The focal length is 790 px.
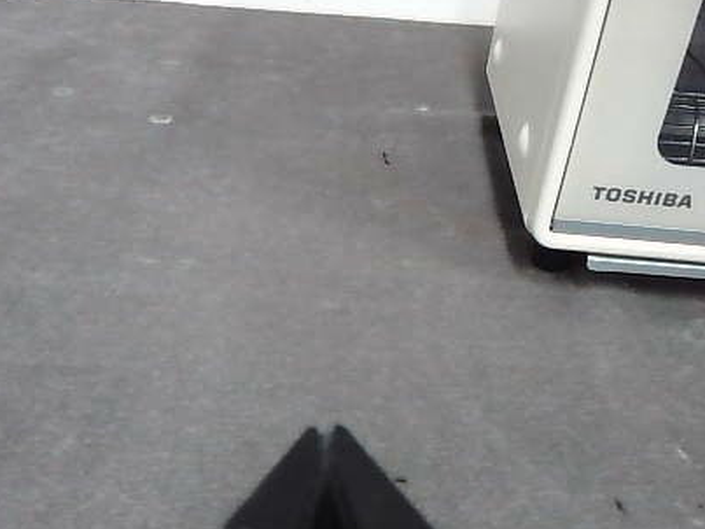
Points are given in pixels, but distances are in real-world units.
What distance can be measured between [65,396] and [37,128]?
243mm

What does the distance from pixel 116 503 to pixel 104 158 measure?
0.825 feet

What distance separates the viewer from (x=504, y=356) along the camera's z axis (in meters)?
0.34

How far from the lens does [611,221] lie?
0.35m

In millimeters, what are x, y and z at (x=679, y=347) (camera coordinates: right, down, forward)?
(141, 36, 349)

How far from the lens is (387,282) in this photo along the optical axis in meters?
0.37

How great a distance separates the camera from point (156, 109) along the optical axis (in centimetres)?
51.9

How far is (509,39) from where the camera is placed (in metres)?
0.47

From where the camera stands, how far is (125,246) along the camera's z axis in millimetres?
383

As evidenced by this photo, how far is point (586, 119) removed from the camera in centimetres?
32.3

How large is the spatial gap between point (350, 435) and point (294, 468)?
188mm

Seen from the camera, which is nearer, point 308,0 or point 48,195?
point 48,195

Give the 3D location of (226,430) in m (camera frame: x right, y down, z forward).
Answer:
(-0.046, 0.060, 0.288)

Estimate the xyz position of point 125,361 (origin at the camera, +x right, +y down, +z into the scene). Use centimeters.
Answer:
(-9.1, 3.9, 31.4)

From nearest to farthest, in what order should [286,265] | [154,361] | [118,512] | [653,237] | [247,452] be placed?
[118,512] < [247,452] < [154,361] < [653,237] < [286,265]

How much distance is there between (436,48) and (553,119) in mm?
348

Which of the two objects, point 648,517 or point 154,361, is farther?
point 154,361

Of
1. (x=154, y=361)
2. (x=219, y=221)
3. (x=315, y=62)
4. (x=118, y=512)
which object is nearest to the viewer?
(x=118, y=512)

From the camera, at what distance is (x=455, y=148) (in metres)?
0.50

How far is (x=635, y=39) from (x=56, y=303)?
0.26 metres

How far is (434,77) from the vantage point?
60.2 cm

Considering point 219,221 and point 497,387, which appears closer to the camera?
point 497,387

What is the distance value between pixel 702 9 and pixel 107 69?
0.41 m
